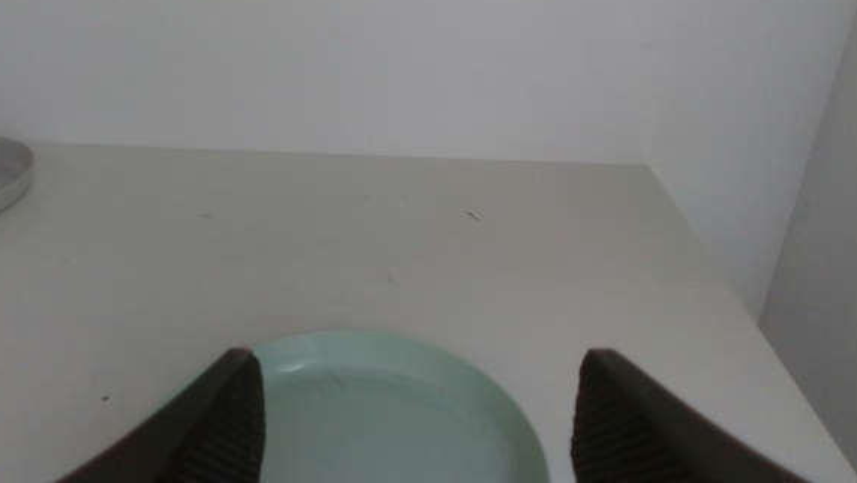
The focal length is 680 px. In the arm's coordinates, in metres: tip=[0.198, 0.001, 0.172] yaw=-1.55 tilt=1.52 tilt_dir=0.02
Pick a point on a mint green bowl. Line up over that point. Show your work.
Mint green bowl: at (388, 416)
Where the gripper would land: below the image
Offset right in the image ≈ -0.010 m
Offset up in the image ≈ 0.176 m
Image right, in the arm's axes = (cos(yaw), sin(yaw)) = (cos(-1.55), sin(-1.55)) = (0.021, -1.000)
Image up, in the arm's axes = (-sin(yaw), cos(yaw)) = (1.000, 0.021)
Move = offset right × image right + offset up × image up = -0.010 × (0.021, -1.000) + 0.176 × (1.000, 0.021) = (0.176, 0.014) m
Goal = tip + move = (0.198, 0.001) + (0.176, 0.014) = (0.374, 0.015) m
Length of the move = √(0.176² + 0.014²) = 0.177 m
Lined up before the move (within 0.02 m)? 0.177 ≥ 0.02, so no
